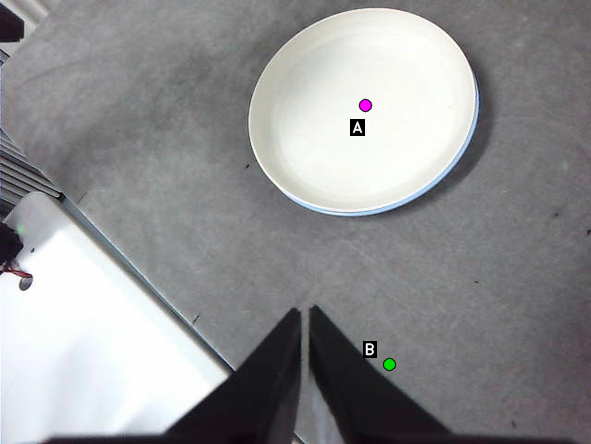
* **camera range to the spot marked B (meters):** 0.318
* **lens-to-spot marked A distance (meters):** 0.401
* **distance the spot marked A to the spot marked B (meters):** 0.236
